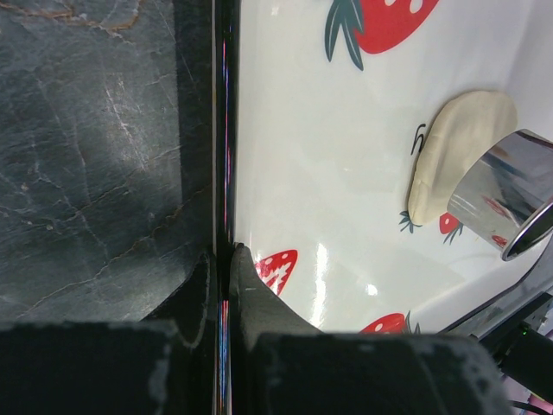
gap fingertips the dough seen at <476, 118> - 167 mm
